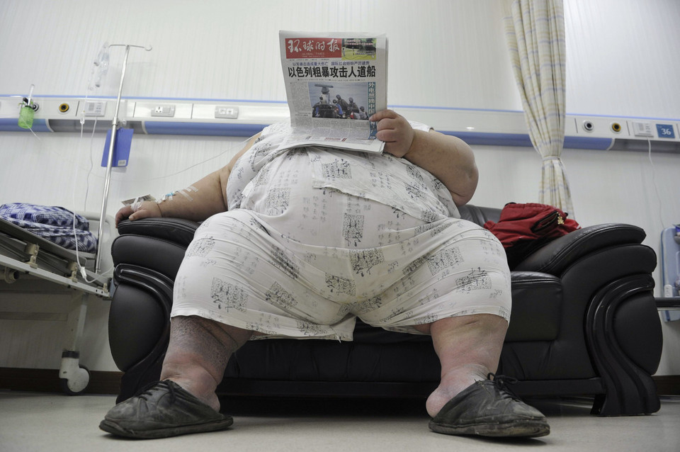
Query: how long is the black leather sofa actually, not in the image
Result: 172 centimeters
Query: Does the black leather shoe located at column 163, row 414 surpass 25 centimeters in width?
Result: nope
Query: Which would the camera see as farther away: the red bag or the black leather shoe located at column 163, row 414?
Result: the red bag
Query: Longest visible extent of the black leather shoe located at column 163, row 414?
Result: 27 centimeters
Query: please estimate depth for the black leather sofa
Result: 180 centimeters
